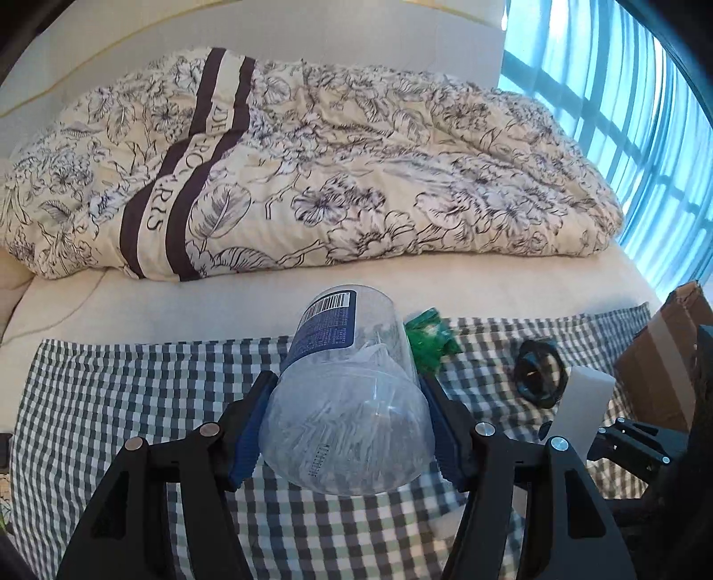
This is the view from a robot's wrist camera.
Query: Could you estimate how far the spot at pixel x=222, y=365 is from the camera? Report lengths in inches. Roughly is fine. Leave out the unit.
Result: 9
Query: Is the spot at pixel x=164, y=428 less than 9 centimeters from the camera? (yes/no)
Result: No.
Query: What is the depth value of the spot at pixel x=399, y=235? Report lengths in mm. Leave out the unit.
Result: 317
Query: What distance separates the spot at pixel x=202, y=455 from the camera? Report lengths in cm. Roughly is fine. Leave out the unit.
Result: 6
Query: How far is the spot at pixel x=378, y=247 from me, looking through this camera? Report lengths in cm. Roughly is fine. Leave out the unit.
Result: 32
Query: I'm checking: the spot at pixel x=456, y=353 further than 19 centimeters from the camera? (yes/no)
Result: Yes.
